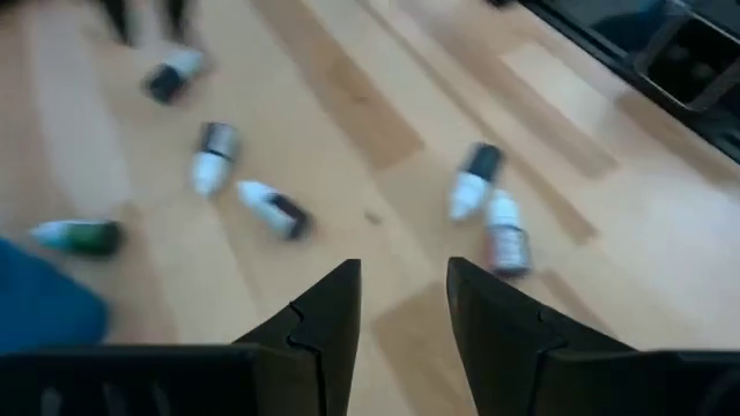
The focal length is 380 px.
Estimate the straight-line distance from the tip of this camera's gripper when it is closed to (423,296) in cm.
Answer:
8.9

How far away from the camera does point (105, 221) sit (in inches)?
8.35

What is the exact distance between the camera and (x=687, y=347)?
0.174m

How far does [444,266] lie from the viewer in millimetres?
201

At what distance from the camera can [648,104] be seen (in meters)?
0.240

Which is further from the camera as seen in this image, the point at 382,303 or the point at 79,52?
the point at 79,52

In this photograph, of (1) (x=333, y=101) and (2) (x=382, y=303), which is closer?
(2) (x=382, y=303)

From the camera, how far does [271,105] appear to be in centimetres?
26.4

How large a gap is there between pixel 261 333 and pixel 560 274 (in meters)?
0.175

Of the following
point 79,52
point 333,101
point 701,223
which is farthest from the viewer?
point 79,52

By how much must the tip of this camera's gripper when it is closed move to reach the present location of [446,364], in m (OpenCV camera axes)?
(0.025, 0.054, 0.069)

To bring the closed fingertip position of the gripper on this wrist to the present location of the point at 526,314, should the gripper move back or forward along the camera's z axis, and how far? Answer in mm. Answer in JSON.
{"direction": "back", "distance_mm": 40}

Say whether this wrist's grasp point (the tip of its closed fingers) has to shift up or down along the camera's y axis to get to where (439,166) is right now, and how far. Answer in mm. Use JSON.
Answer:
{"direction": "up", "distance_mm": 46}

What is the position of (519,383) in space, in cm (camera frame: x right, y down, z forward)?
(2.6, 3.0, 6.5)

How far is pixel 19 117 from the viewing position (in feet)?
0.909

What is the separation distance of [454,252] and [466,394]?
70 millimetres

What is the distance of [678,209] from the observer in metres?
0.206

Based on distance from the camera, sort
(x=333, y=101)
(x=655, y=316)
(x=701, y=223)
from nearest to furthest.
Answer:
(x=655, y=316) → (x=701, y=223) → (x=333, y=101)

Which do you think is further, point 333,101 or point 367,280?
point 333,101

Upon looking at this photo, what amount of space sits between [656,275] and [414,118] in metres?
0.162

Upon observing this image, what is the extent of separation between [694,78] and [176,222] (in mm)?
314

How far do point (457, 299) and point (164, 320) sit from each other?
17.2 centimetres

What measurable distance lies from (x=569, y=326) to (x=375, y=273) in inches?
5.56

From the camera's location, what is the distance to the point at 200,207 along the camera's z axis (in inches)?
9.03

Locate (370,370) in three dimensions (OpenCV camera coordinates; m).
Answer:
(-0.001, 0.076, 0.179)

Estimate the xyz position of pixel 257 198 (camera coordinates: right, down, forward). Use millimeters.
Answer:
(-65, -8, 210)

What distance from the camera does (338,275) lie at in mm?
92
